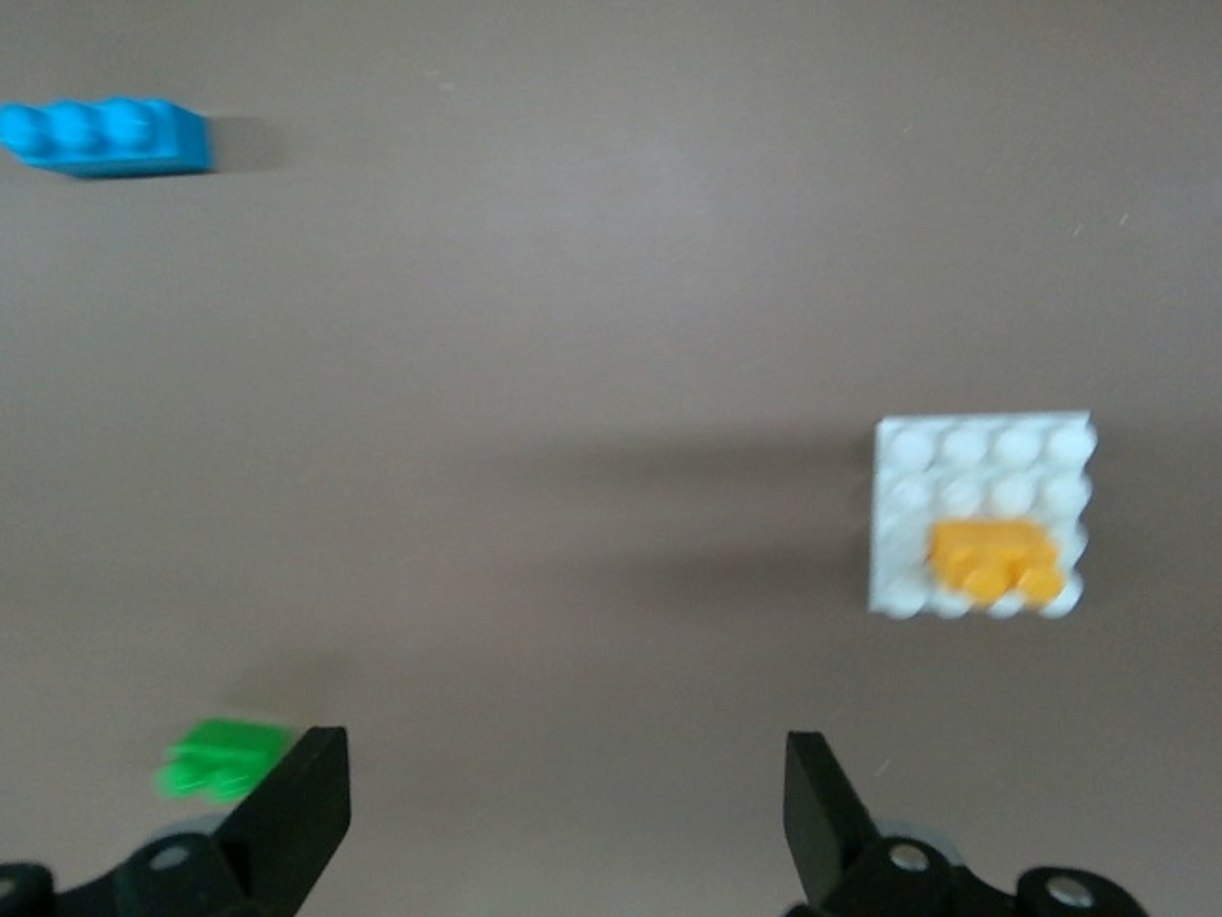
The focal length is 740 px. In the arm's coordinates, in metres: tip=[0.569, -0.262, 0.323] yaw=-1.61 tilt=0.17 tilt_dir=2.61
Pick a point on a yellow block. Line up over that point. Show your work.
Yellow block: pixel (986, 558)
Going straight down, the gripper lands at: (642, 441)
Gap right in the picture: about 0.207 m
Gap up in the picture: about -0.063 m
Picture right, in the arm's axes = (cos(yaw), sin(yaw)) = (cos(-1.61), sin(-1.61)) = (-0.039, -0.999)
Picture up, in the arm's axes = (-sin(yaw), cos(yaw)) = (0.999, -0.039)
Move = gap right * picture right + gap up * picture up = 0.207 * (-0.039, -0.999) + (-0.063) * (0.999, -0.039) = (-0.071, -0.204) m
Target = tip + move = (0.569, -0.262) + (-0.071, -0.204) = (0.498, -0.466) m
Length of the move = sqrt((-0.071)^2 + (-0.204)^2) = 0.216 m
Lined up already (within 0.02 m)? 0.216 >= 0.02, so no
